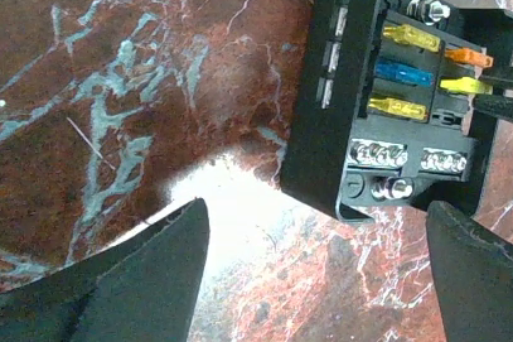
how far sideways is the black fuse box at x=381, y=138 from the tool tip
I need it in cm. Right: 2.8 centimetres
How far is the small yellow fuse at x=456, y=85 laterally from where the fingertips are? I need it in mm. Right: 59 millimetres
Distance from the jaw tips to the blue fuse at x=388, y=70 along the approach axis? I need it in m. 0.046 metres
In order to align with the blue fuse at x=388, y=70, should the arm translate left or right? Right
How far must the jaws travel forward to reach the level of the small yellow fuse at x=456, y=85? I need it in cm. 5.7 centimetres
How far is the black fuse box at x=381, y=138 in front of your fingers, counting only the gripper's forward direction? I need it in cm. 3.2 centimetres
